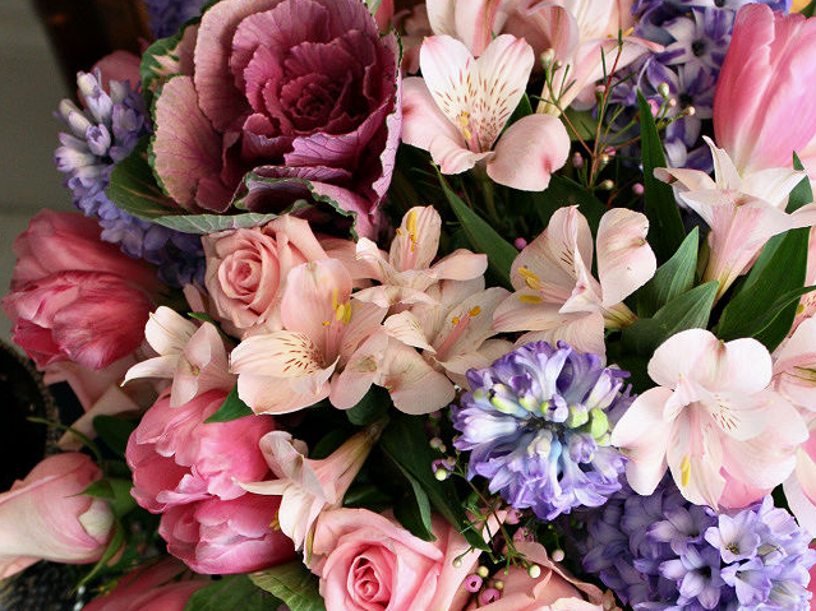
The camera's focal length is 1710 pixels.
gripper aperture needed for the pink alstroemeria at (711, 422)? Use centimetres.
Answer: 5.5 cm.
